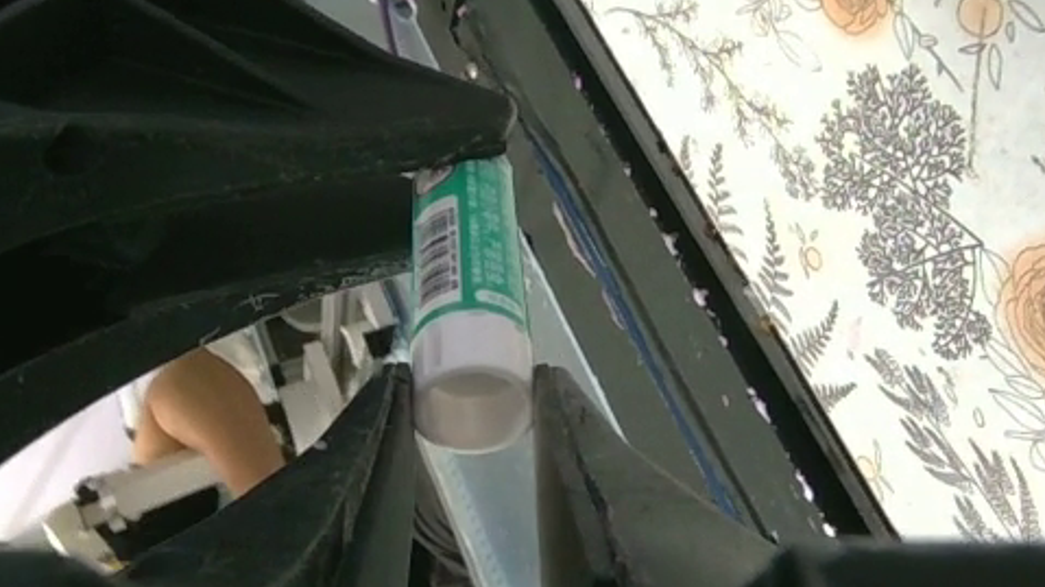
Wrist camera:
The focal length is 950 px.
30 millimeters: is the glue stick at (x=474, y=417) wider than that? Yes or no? no
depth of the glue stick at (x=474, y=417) Estimated at 141 millimeters.
